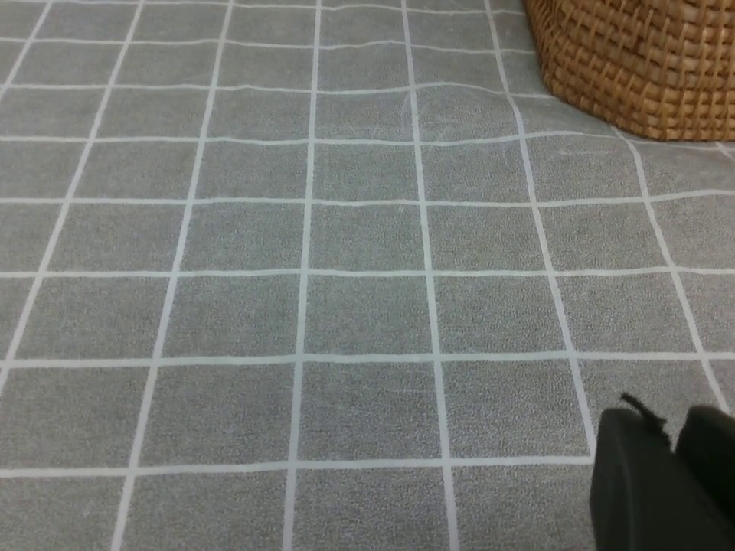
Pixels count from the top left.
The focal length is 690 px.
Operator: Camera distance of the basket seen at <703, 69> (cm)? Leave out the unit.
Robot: 29.4
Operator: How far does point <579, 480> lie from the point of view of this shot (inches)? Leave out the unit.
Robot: 8.2
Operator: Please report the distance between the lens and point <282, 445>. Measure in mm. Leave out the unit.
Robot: 213
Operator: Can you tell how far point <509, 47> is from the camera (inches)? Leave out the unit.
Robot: 14.6
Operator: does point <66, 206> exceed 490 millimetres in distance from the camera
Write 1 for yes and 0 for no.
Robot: 0
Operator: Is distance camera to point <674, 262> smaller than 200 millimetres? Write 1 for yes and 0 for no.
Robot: 0
